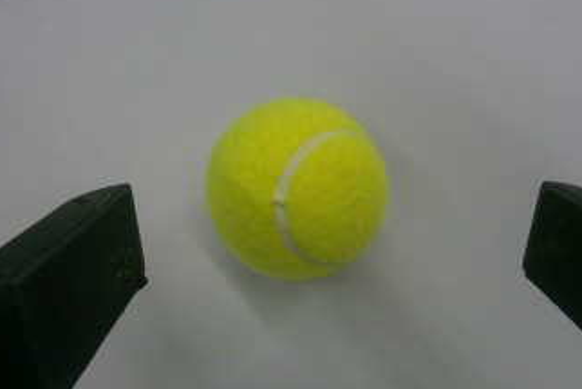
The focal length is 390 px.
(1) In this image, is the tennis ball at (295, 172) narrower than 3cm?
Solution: Nope.
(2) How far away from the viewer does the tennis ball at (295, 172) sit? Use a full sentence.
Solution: Seen from the camera, the tennis ball at (295, 172) lies at a depth of 11.8cm.
